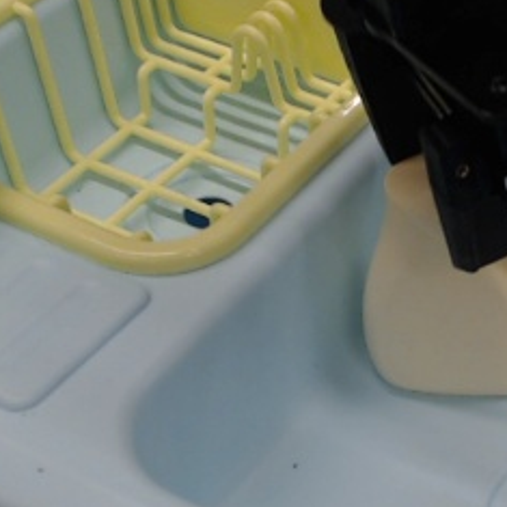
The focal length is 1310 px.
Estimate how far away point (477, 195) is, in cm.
30.5
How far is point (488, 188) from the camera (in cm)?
30.5
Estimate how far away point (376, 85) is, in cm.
35.1
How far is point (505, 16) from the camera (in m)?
0.296
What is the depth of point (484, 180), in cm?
30.3
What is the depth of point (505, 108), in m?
0.275
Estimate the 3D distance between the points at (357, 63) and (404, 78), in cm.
1.6
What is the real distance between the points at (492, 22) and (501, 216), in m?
0.051
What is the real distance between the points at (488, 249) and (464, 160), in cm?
4.0
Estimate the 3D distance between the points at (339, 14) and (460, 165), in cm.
6.7
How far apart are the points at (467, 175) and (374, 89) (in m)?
0.064
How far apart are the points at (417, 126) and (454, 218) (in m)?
0.065
